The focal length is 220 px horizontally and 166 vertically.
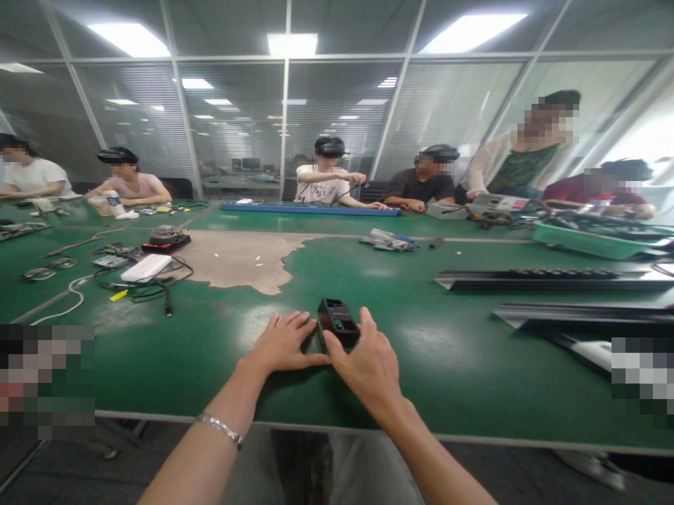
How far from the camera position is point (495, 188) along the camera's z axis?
214.2 cm

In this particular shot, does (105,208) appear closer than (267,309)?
No

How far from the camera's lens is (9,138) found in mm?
1146

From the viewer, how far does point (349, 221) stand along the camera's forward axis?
155.8cm

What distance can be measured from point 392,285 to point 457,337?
0.670 ft

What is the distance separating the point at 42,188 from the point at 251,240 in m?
2.786

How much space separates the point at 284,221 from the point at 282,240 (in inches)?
82.99

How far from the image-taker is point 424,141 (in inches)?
303.91

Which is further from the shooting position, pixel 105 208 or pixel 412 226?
pixel 412 226

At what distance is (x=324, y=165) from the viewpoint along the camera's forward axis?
1.633 m

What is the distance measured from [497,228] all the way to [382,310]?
130.3 centimetres

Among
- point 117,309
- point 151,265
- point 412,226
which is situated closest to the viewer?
point 117,309

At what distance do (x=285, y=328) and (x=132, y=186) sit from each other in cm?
219.2

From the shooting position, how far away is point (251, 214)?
4.383ft

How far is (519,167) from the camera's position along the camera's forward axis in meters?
2.091

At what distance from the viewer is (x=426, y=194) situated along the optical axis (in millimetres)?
2296

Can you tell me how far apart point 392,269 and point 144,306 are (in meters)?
0.734

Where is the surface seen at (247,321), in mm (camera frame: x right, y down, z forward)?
(-191, 196, 432)

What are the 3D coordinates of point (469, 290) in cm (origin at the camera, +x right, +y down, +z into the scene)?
(34.5, 13.9, 73.4)

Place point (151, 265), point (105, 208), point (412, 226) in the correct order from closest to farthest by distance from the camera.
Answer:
1. point (151, 265)
2. point (105, 208)
3. point (412, 226)

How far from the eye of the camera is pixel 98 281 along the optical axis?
44.6 cm

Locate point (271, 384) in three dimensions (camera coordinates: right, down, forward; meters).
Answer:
(-0.106, 0.281, 0.337)

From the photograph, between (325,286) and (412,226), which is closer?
(325,286)
